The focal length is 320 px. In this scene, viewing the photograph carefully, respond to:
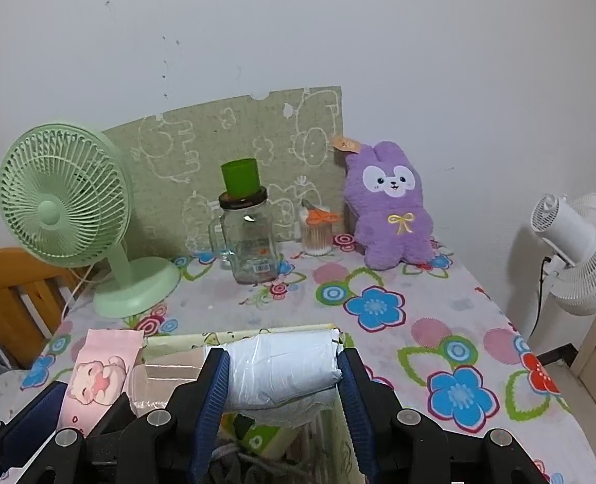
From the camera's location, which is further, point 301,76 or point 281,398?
point 301,76

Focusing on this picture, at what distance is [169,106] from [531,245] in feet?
3.010

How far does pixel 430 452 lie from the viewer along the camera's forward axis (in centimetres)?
5.8

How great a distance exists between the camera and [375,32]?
47.0 cm

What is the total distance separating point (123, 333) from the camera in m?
0.140

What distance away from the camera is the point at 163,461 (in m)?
0.058

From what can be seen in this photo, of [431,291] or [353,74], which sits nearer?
[431,291]

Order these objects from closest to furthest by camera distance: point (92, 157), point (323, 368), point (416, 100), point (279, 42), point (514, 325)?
point (323, 368)
point (92, 157)
point (279, 42)
point (416, 100)
point (514, 325)

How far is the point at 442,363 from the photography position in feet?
1.030

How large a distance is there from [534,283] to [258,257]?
0.829m

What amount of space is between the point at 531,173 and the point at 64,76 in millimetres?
1036

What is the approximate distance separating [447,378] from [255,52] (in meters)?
0.557

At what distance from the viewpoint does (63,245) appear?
347 millimetres

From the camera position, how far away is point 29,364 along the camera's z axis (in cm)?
67.8

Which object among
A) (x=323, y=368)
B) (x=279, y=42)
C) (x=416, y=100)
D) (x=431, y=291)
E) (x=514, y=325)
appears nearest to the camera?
(x=323, y=368)

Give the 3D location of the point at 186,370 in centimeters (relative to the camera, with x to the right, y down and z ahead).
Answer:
(-4.7, 5.3, 11.9)

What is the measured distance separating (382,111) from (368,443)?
572 mm

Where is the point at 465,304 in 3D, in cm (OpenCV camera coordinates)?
(23.7, 8.2, 39.6)

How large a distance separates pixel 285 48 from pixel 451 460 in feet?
1.884

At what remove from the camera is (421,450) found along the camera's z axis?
6.0cm

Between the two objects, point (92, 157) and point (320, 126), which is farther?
point (320, 126)

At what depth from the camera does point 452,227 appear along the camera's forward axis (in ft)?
2.150

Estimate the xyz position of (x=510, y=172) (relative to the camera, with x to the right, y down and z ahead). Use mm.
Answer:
(491, -174, 605)
